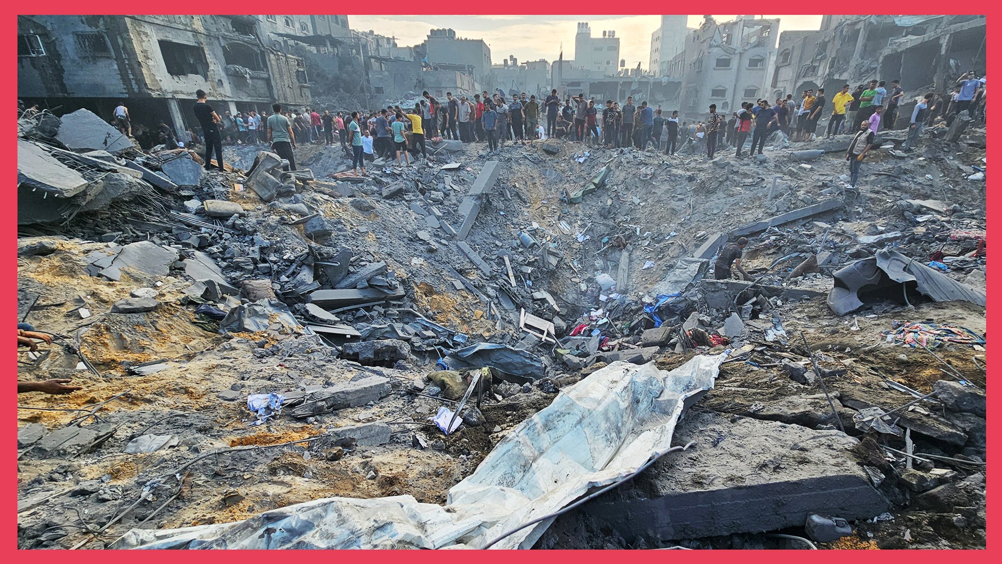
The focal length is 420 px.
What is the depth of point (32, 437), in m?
2.904
